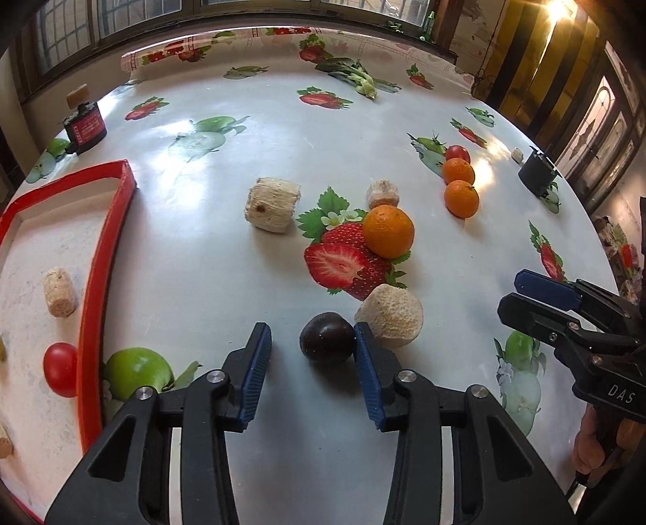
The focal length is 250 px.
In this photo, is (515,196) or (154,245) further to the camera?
(515,196)

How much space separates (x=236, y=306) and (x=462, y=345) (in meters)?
0.145

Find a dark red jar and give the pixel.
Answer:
[84, 125]

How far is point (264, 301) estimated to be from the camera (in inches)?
5.45

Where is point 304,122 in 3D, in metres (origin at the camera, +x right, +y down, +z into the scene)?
(-0.007, -0.160, 0.246)

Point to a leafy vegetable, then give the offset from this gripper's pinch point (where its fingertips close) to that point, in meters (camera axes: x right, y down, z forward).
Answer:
(355,77), offset (0.076, -0.348, 0.194)

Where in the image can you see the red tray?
(95, 283)

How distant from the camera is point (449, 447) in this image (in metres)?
0.101

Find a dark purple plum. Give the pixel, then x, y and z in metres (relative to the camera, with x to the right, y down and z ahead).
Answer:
(327, 338), at (0.008, 0.032, 0.107)

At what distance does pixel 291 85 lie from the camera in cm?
31.5

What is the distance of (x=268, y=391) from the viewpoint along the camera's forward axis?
11.3 cm

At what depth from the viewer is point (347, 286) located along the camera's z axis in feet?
0.490

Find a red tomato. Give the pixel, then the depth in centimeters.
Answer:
[457,152], 22.3 centimeters

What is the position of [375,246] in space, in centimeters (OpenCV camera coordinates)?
(4.1, -1.2, 15.2)

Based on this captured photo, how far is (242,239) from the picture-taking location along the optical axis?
0.517 ft

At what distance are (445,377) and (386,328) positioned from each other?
0.063 m

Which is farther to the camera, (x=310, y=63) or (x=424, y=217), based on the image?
(x=310, y=63)

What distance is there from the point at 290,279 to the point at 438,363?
0.345 ft

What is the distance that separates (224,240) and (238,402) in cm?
11.0

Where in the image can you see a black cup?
(537, 173)

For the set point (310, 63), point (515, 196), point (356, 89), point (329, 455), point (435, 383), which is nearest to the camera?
point (329, 455)

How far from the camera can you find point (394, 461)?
0.097m

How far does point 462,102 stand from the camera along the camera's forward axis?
1.441 ft
